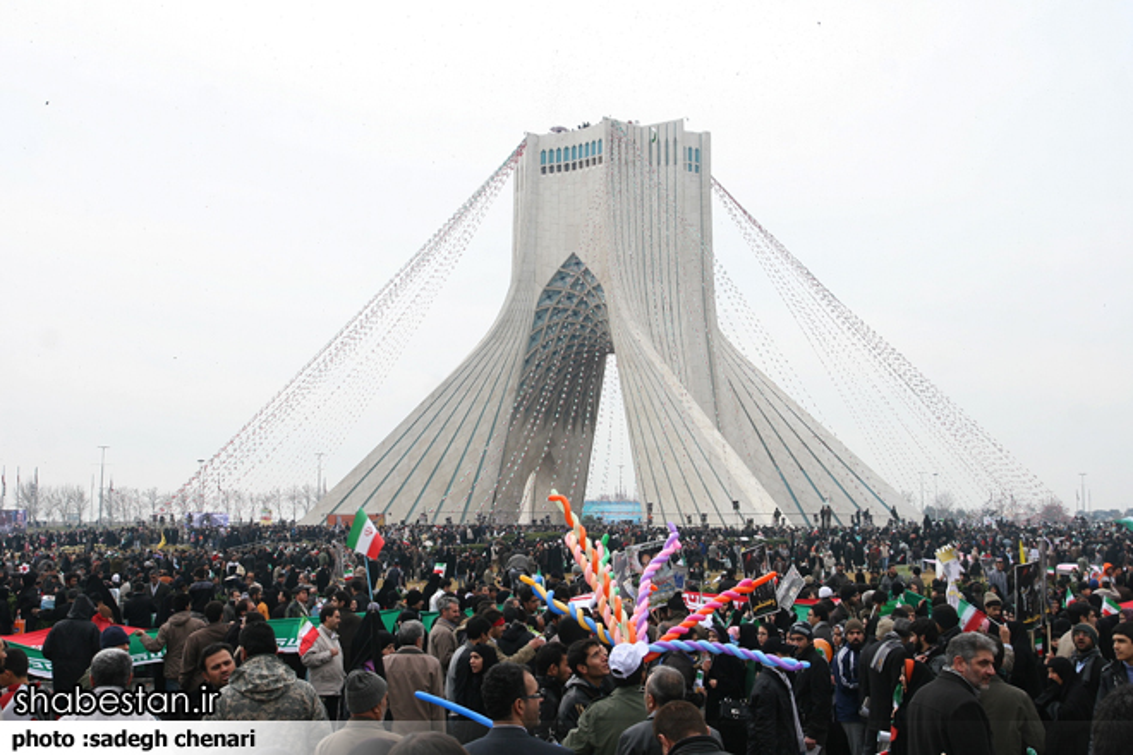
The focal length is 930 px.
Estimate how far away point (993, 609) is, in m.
7.32
